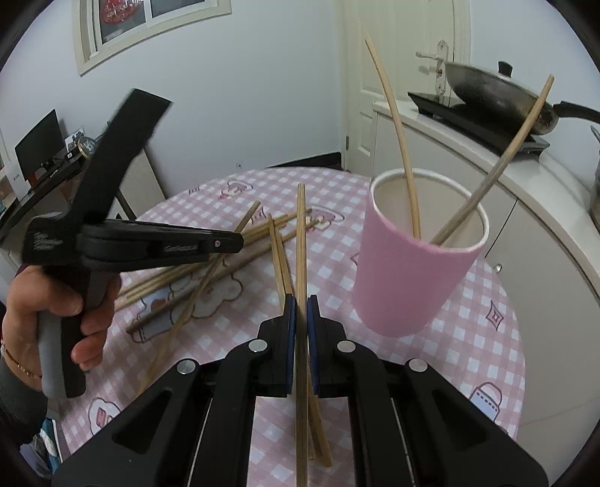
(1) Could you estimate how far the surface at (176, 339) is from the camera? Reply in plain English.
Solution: It's roughly 7.1 inches from the lens.
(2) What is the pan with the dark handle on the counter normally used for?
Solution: It is normally used for cooking food on a stove or hot plate.
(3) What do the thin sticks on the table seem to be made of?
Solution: They seem to be made of wood or bamboo.
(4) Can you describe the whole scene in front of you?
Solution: I'm over a round table with a pink and white checked cloth, where several chopsticks lie loose and two more stand in a pink cup. A person's hand holds another black gripper on the left. Behind the table there are white walls, a door, and a white counter with a pan on it.
